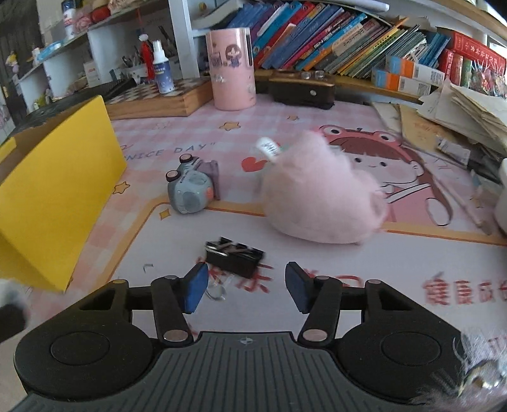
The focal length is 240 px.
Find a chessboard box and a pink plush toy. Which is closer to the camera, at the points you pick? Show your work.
Chessboard box: pixel (155, 98), depth ≈ 41.4 cm
Pink plush toy: pixel (323, 196), depth ≈ 15.3 cm
Comparison: 15.3 < 41.4
Closer to the camera: pink plush toy
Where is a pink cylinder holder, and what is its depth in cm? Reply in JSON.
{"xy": [230, 68], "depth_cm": 36.2}
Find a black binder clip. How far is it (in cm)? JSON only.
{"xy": [234, 254], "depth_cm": 17.6}
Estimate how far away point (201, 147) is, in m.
0.328
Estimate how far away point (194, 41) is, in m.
0.460
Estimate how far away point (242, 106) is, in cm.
41.4
